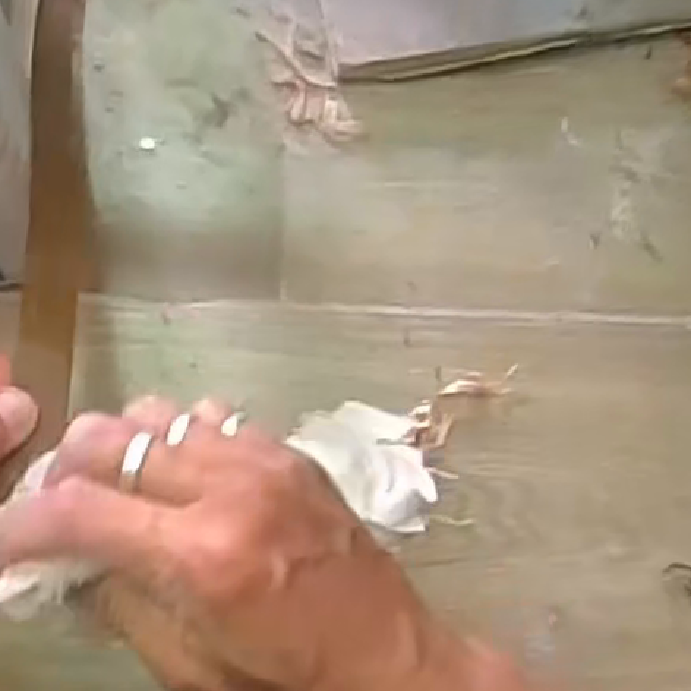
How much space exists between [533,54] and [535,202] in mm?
75

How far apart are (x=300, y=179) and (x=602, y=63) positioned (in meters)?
0.169

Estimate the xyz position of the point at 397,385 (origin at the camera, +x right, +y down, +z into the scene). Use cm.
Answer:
(2.6, 2.0, 55.8)

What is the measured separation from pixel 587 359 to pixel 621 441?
0.147 ft

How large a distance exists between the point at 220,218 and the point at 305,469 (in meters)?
0.252

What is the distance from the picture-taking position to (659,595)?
55.2 centimetres

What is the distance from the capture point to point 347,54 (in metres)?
0.563

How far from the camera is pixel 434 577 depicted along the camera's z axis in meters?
0.541

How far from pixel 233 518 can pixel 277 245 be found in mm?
281

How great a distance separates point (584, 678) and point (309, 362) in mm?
206

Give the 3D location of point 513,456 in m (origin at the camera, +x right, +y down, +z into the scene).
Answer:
(0.084, 0.056, 0.561)

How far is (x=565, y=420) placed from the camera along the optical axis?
0.565m

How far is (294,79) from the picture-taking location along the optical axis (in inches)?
22.55

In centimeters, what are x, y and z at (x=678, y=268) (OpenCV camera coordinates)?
(17.4, -4.0, 59.0)

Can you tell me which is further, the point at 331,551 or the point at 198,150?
the point at 198,150

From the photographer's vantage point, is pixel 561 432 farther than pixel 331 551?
Yes

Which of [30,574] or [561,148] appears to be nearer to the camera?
[30,574]

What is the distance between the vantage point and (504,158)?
56.9 centimetres

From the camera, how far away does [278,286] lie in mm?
562

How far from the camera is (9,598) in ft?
1.018

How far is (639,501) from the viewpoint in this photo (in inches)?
22.10
